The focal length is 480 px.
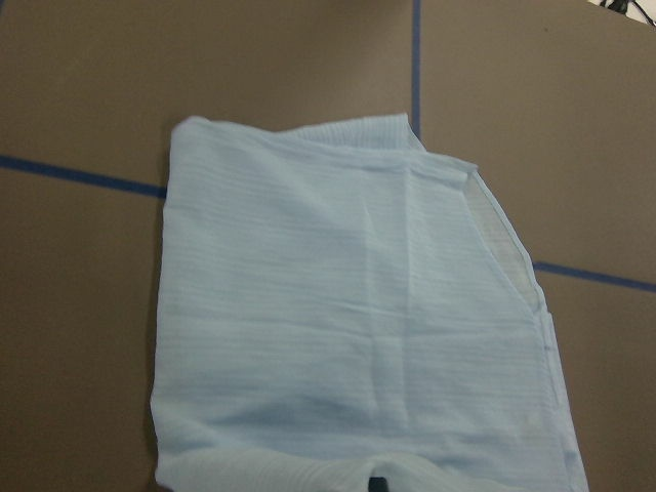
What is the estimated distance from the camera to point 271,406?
0.371m

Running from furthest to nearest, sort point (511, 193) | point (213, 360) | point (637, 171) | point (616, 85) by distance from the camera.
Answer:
point (616, 85) → point (637, 171) → point (511, 193) → point (213, 360)

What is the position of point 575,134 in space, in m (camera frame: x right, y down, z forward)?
(0.299, -0.138, 0.576)

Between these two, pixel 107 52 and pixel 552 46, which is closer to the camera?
pixel 107 52

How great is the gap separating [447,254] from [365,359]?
0.135 metres

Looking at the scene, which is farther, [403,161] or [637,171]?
[637,171]

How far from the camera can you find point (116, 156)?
40.3 centimetres

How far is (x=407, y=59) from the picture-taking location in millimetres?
532

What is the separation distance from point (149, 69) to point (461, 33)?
1.188ft

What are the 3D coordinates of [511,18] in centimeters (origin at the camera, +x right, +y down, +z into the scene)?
(23.3, -29.2, 60.4)

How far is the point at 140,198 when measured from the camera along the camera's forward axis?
397 millimetres

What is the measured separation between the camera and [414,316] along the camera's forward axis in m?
0.433

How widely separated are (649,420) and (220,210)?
0.471 meters

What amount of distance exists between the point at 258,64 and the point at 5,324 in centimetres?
31.7

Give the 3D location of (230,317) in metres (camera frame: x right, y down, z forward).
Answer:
(-0.079, 0.055, 0.384)

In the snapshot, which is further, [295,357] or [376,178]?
[376,178]

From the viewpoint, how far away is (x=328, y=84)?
49.0cm

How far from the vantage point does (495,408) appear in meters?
0.430

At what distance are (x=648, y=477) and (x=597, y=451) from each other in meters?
0.062

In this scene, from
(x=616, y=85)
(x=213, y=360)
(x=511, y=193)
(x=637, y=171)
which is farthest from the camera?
(x=616, y=85)

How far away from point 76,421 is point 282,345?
0.156 m

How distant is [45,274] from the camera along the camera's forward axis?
35.9cm

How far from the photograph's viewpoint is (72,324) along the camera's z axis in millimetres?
354
